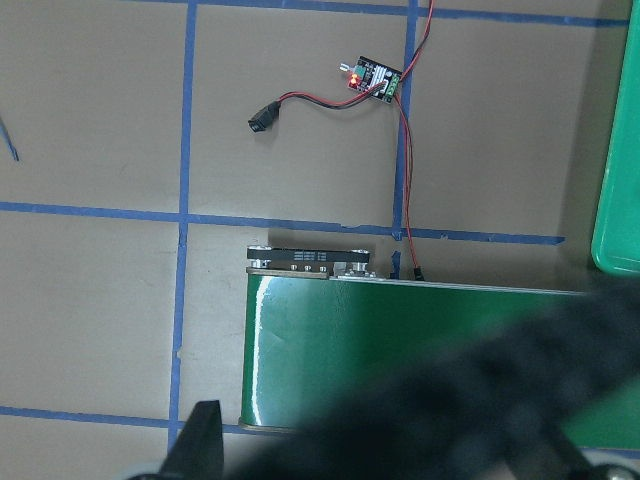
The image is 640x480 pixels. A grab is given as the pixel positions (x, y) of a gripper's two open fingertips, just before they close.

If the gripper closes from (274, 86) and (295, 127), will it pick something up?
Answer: No

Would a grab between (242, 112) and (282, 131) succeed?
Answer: Yes

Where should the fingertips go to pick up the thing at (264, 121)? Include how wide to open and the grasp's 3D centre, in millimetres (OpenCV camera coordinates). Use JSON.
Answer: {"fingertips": [[254, 104], [278, 131]], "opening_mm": 39, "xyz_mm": [-61, -136, 506]}

